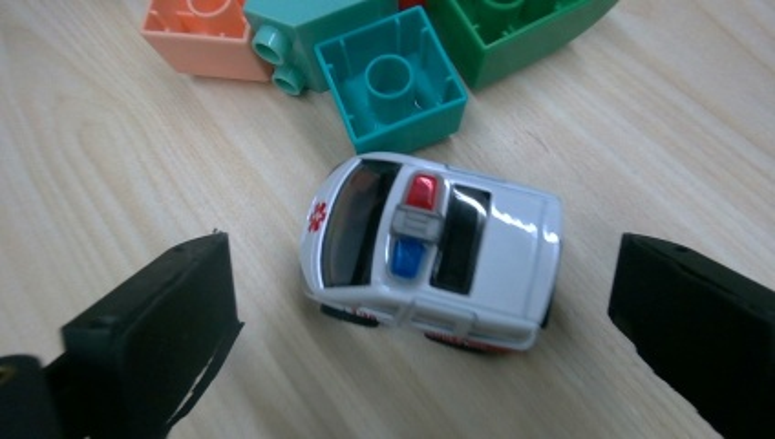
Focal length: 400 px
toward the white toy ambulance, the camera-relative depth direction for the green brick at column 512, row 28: closer
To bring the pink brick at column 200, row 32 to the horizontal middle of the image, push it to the right.
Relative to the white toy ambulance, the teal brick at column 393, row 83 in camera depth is farther.
